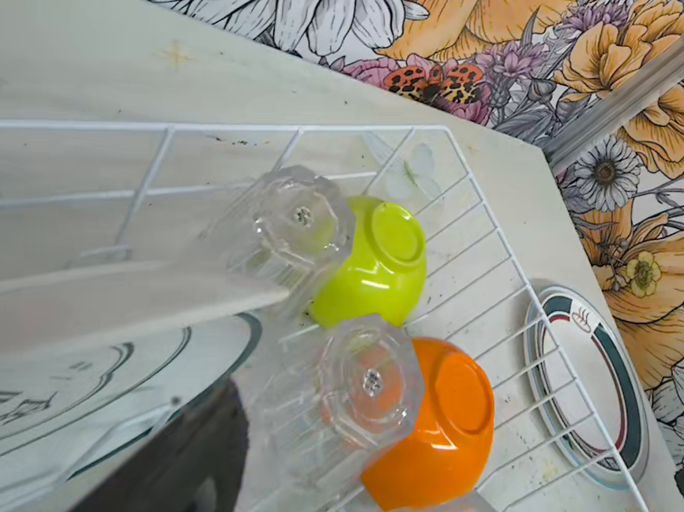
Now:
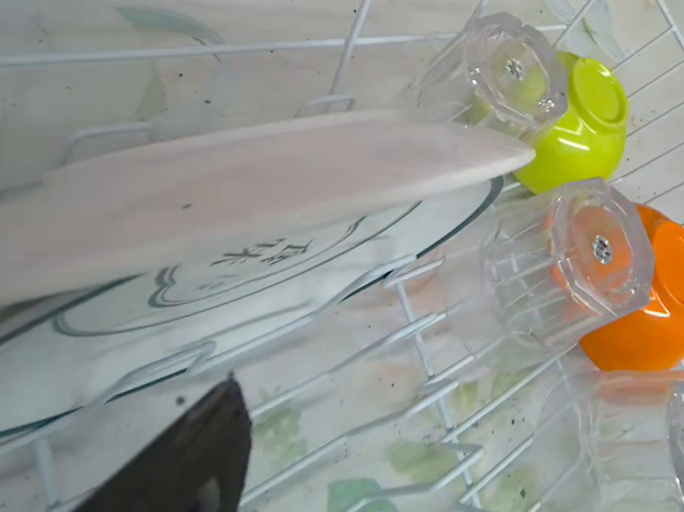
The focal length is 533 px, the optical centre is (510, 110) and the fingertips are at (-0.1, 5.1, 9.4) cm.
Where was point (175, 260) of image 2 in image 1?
out of view
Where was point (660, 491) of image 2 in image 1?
out of view
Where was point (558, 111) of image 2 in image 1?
[342, 254]
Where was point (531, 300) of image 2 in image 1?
[304, 443]
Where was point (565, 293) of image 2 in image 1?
[332, 429]
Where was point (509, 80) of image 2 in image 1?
[295, 227]
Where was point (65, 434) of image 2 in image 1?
out of view
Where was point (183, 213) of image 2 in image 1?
out of view
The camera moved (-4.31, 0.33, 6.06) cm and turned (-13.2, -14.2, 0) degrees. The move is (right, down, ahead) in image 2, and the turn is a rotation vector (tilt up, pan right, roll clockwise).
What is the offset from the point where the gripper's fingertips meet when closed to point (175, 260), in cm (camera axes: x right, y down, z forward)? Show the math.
Same point in image 1: out of view, so can't triangulate
Estimated depth ≈ 10.1 cm
Right of the camera ≈ -6.3 cm
Down from the camera ≈ 2.7 cm
Offset = (right, down, depth) − fingertips = (-6.3, 2.7, 10.1) − (-0.1, 5.1, 9.4) = (-6.2, -2.4, 0.7) cm
Between the fingers? no
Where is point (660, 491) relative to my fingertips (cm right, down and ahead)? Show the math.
Same point in image 1: out of view, so can't triangulate
Estimated depth ≈ 22.7 cm
Right of the camera ≈ 6.5 cm
Down from the camera ≈ 15.2 cm
Offset = (right, down, depth) − fingertips = (6.5, 15.2, 22.7) − (-0.1, 5.1, 9.4) = (6.6, 10.1, 13.3) cm
Between the fingers? no
